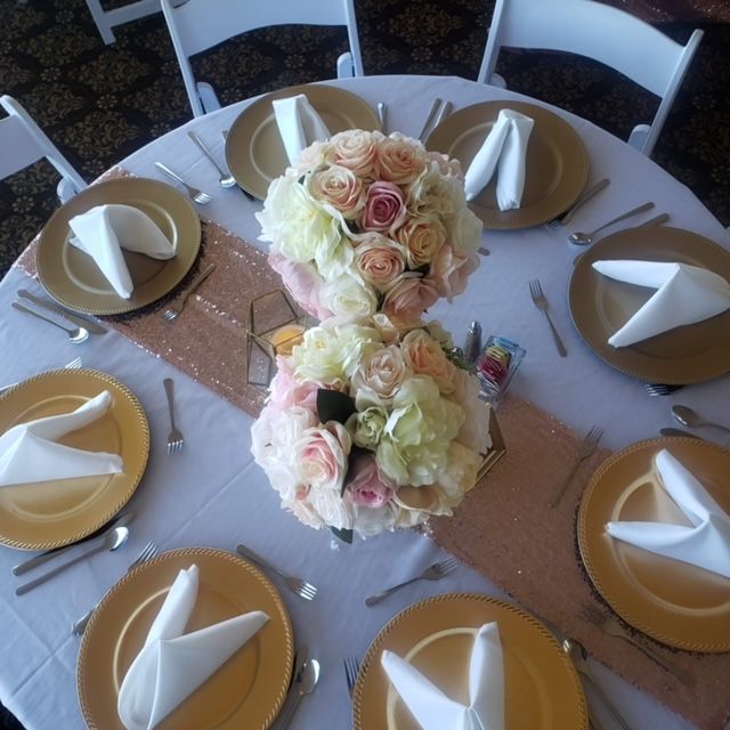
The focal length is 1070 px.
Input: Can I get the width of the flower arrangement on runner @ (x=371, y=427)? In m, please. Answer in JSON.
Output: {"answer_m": 0.262}
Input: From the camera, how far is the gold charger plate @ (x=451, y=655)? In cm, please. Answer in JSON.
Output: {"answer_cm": 148.4}
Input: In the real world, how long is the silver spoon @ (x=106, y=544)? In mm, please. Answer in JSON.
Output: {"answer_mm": 195}
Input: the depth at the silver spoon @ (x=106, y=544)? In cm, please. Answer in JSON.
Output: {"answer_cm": 161.3}
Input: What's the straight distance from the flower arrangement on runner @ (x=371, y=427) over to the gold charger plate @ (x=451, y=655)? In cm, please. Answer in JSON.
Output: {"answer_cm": 41.5}
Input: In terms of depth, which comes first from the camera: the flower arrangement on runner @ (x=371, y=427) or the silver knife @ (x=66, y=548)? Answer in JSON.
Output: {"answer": "flower arrangement on runner"}
